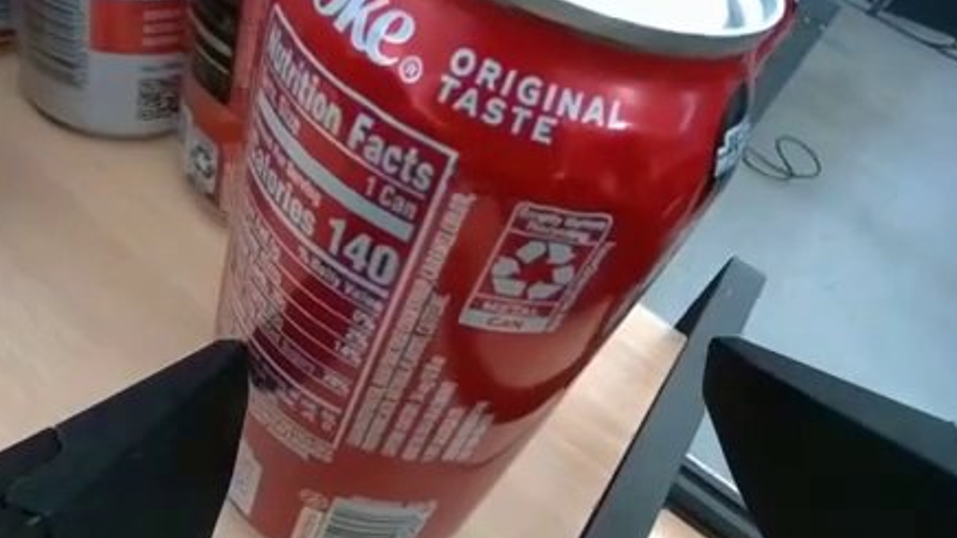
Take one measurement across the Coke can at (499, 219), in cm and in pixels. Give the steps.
Real size ≈ 5.5 cm
Endpoints: (247, 144), (657, 267)
Size in pixels = √((657 − 247)² + (267 − 144)²) = 428 px
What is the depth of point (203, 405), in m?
0.09
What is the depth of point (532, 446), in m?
0.18
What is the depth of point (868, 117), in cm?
289.7
